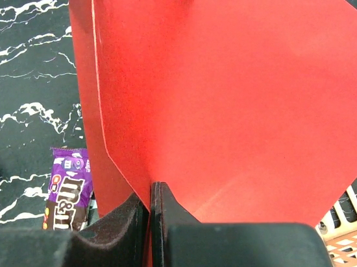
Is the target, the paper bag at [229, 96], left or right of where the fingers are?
right

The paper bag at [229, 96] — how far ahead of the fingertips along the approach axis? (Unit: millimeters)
85

